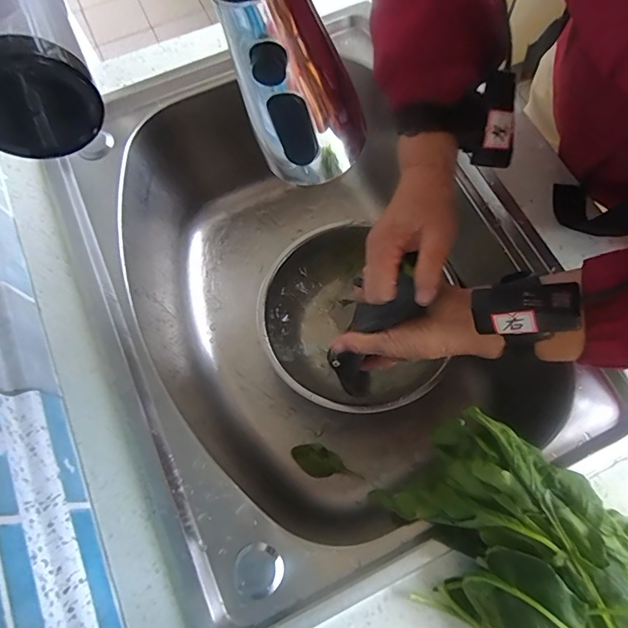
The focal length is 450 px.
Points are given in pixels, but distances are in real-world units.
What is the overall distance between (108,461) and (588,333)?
388 millimetres

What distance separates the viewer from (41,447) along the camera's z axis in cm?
34.6

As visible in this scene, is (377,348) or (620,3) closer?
(620,3)

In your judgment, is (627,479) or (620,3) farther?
(627,479)

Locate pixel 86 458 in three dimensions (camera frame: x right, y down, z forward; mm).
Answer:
(-188, 121, 382)

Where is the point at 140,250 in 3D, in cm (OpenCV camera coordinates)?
(-18.9, -6.8, 50.9)

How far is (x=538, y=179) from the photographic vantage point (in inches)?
18.00

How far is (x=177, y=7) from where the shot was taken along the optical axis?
1813mm

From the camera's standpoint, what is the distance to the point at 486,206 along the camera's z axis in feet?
1.486

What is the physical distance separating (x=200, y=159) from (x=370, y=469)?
0.475 m

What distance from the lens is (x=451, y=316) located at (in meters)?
0.375

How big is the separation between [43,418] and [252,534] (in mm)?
185

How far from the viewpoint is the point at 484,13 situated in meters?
0.343

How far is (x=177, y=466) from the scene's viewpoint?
0.376 metres

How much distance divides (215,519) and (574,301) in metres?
0.312

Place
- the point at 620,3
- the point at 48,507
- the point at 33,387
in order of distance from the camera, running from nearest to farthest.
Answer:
the point at 620,3, the point at 48,507, the point at 33,387

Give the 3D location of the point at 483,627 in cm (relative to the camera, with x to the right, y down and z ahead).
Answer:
(12.1, 22.4, 31.0)

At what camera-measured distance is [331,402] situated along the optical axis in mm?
503

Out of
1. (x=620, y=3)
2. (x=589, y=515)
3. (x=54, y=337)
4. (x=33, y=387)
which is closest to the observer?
(x=620, y=3)

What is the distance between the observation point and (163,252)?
583 millimetres

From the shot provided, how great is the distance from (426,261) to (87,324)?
1.020 feet

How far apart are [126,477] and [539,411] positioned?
1.161 ft

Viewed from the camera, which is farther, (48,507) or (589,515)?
(48,507)
